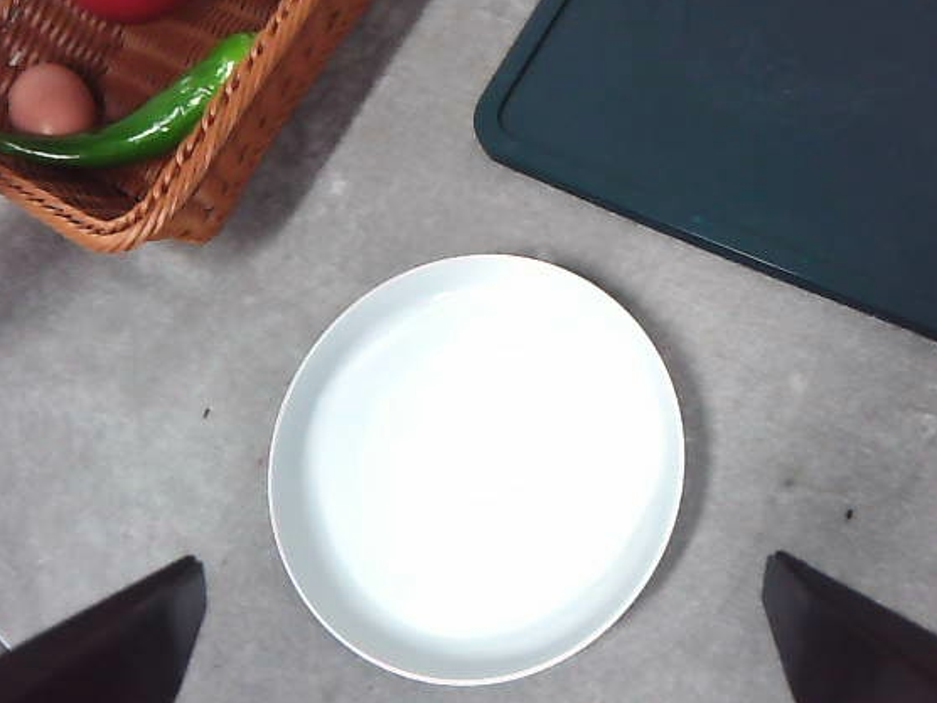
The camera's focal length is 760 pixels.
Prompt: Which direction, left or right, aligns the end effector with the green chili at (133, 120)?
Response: left

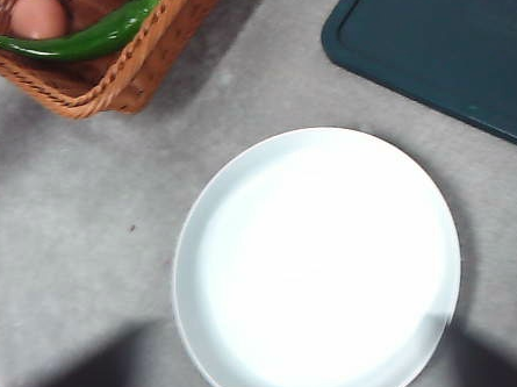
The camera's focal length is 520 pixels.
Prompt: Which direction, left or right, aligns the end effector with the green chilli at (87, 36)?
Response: left

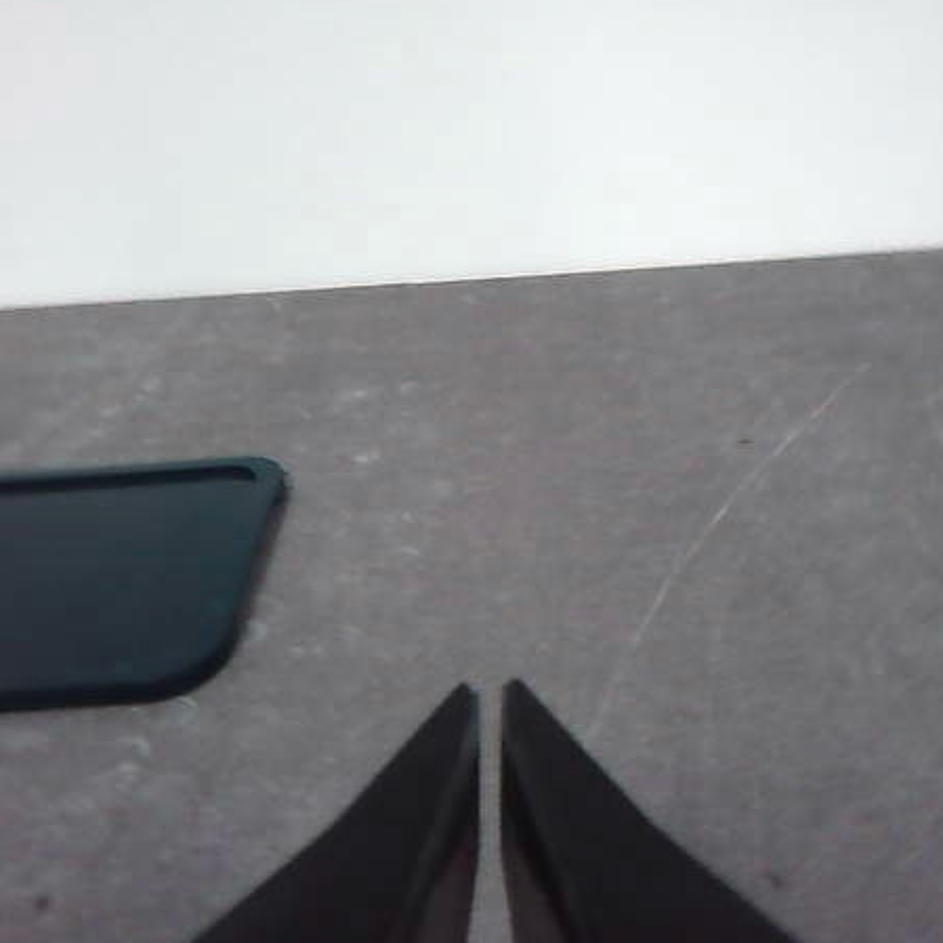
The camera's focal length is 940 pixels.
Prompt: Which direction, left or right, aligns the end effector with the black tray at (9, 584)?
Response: left

